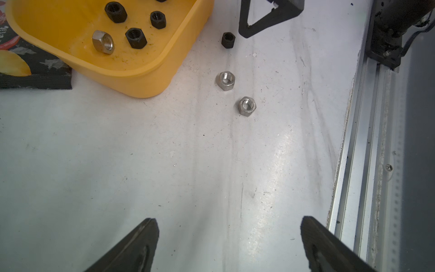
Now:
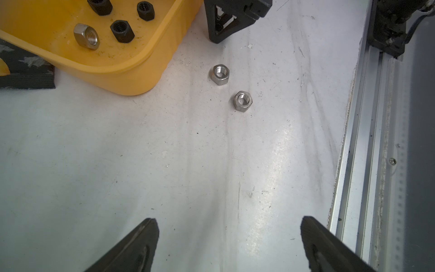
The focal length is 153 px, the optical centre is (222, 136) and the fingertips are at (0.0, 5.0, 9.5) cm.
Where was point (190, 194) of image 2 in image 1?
[195, 192]
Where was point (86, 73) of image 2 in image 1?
[101, 76]
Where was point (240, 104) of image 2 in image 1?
[244, 109]
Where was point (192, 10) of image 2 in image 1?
[202, 19]
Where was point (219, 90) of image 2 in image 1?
[225, 95]
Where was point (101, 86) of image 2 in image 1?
[115, 88]
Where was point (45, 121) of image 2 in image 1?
[62, 120]
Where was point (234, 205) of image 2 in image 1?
[237, 205]
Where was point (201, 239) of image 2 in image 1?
[205, 236]
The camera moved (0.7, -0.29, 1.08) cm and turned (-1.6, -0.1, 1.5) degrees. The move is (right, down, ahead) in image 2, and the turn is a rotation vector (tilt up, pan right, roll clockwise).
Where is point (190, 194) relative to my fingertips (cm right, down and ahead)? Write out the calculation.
Match in image 1: (195, 192)
Lens distortion: small
Without the rotation = (195, 192) rotated by (1.6, 0.1, -1.5) degrees = (197, 188)
Disparity in x = 197 - 190 = 7 px, too small to triangulate
Depth ≈ 18.0 cm
Right of the camera ≈ -3.8 cm
Down from the camera ≈ 6.4 cm
Offset = (right, down, depth) - fingertips = (-3.8, 6.4, 18.0) - (0.0, 5.0, 9.5) = (-3.8, 1.4, 8.5) cm
Would the fingertips close on that exact spot? no
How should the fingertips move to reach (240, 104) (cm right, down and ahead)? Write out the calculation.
Match in image 1: (244, 109)
Lens distortion: small
Without the rotation = (244, 109) rotated by (1.6, 0.1, -1.5) degrees = (244, 104)
Disparity in x = 244 - 240 = 4 px, too small to triangulate
Depth ≈ 20.3 cm
Right of the camera ≈ 2.3 cm
Down from the camera ≈ -3.9 cm
Offset = (right, down, depth) - fingertips = (2.3, -3.9, 20.3) - (0.0, 5.0, 9.5) = (2.3, -8.9, 10.8) cm
Would the fingertips close on that exact spot? no
